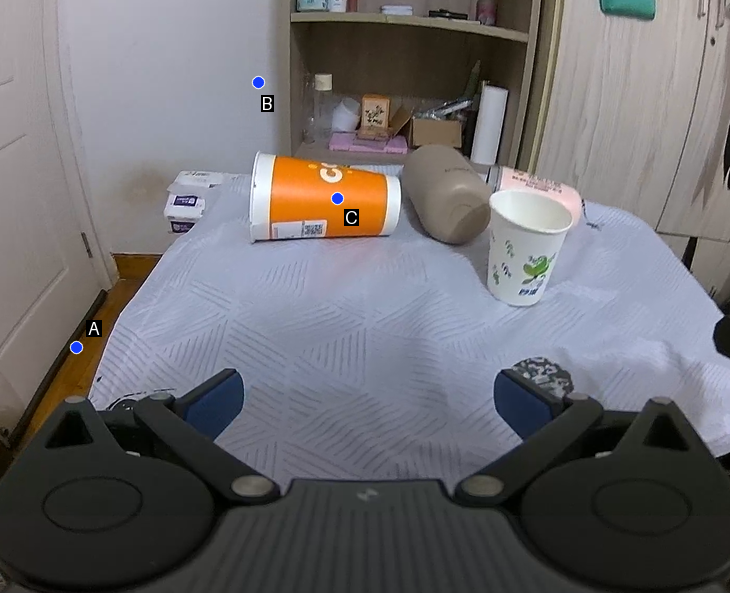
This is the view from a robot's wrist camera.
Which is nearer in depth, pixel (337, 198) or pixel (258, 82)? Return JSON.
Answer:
{"value": "pixel (337, 198)"}
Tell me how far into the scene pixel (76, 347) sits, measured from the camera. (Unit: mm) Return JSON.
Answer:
{"value_mm": 1165}
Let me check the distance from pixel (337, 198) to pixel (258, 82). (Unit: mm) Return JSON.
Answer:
{"value_mm": 896}
